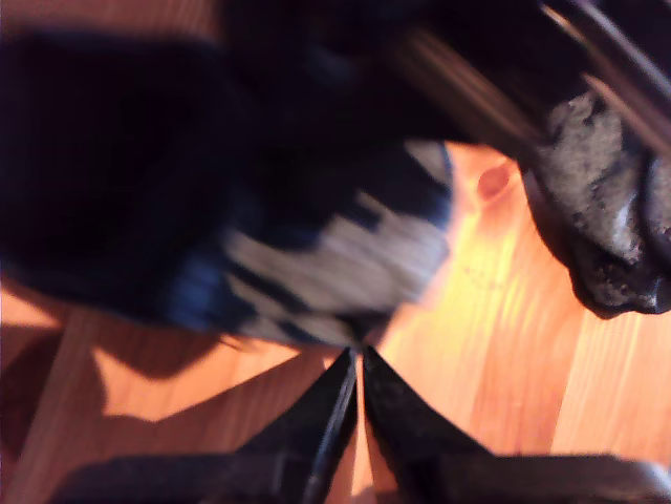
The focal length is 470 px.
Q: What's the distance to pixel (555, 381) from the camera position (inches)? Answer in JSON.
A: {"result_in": 7.9}
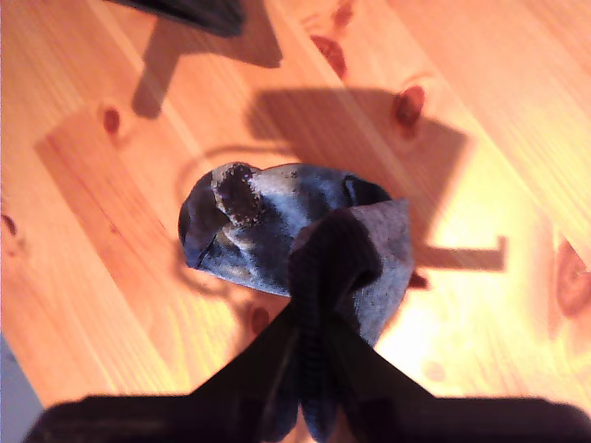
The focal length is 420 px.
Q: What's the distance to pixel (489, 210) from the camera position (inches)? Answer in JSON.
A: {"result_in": 9.2}
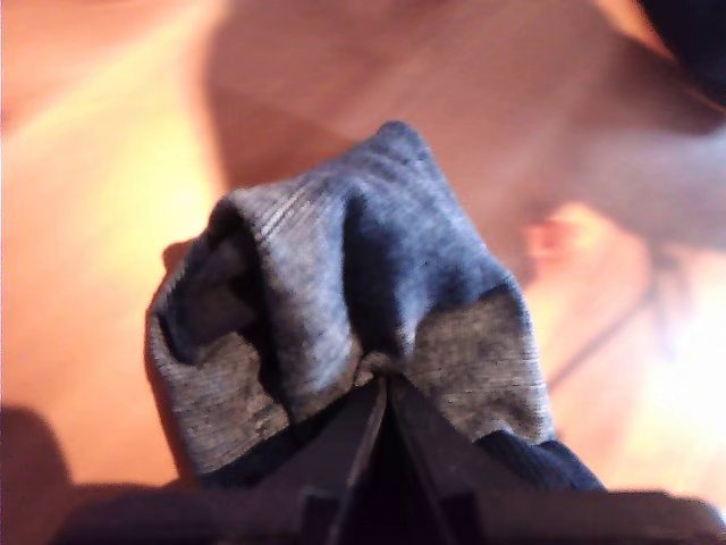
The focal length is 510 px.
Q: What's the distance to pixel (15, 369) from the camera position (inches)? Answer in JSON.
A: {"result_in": 4.1}
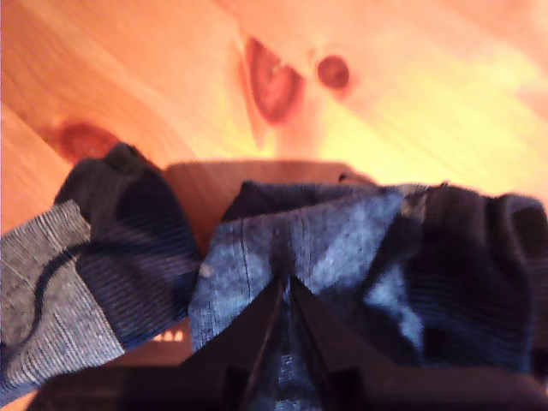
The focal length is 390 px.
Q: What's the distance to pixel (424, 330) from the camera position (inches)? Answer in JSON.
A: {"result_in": 5.1}
